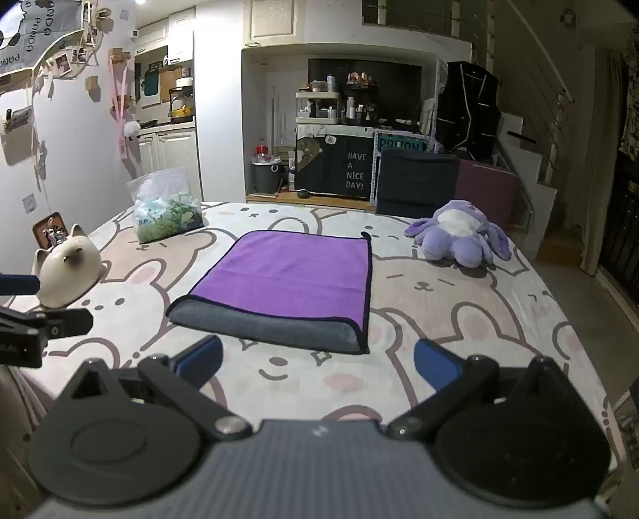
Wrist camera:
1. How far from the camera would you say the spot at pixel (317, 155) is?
Roughly 222 centimeters.
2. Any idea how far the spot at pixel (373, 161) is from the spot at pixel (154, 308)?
Roughly 201 centimeters.
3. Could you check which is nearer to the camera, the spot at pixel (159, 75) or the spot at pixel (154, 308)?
The spot at pixel (154, 308).
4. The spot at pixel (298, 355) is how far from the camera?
Roughly 38 centimeters.
